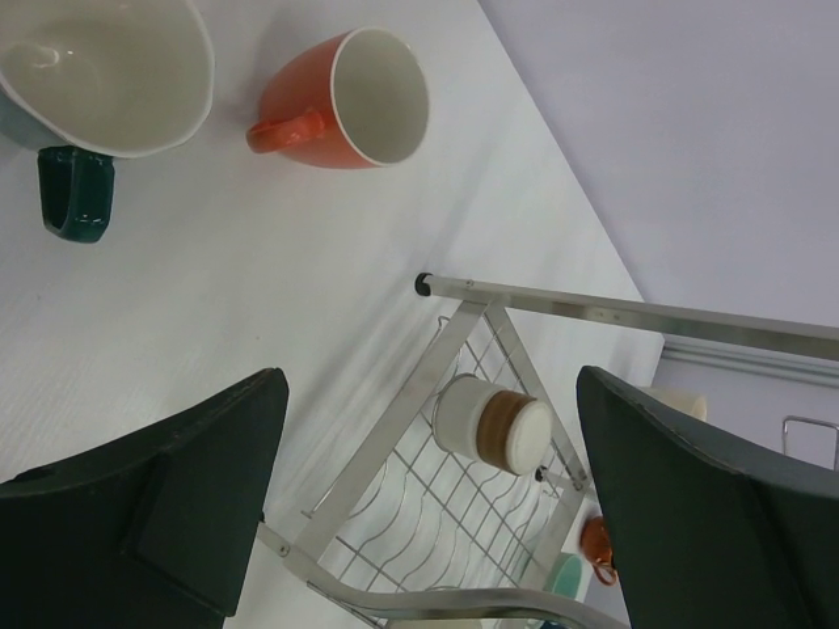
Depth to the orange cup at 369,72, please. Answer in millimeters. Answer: 342 millimeters.
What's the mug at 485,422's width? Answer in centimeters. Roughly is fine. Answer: 6 centimeters.
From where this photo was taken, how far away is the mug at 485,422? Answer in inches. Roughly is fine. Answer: 17 inches.
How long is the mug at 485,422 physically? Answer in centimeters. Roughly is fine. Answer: 10 centimeters.
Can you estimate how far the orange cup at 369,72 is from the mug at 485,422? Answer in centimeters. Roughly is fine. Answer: 28 centimeters.
